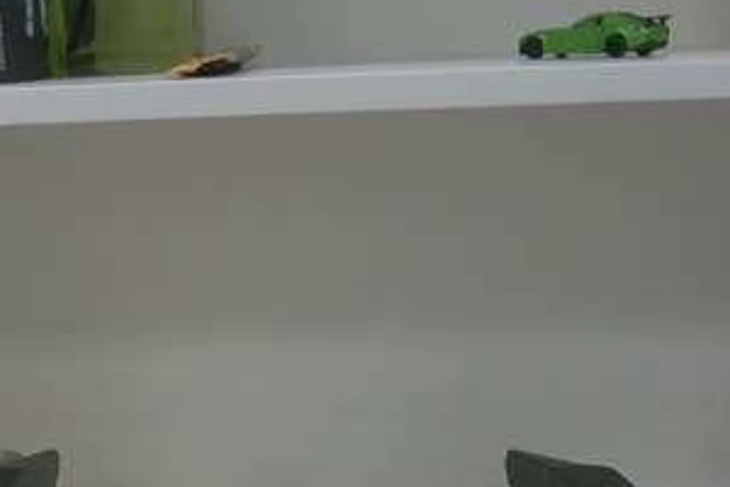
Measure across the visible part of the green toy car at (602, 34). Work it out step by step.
Actual size ≈ 8.2 cm
Opposite edges: (518, 37), (669, 32)
Size in the image = √((669 − 518)² + (37 − 32)²) = 151 px
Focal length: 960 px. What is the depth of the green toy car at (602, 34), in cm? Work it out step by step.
Distance = focal length × actual size ÷ size in the image = 960 × 8.2 ÷ 151 = 52.1 cm
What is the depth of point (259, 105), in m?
0.463
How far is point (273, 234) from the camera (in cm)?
72.4
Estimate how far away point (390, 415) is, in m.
0.751
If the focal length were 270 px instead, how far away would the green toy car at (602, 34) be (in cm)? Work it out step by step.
Distance = focal length × actual size ÷ size in the image = 270 × 8.2 ÷ 151 = 14.7 cm
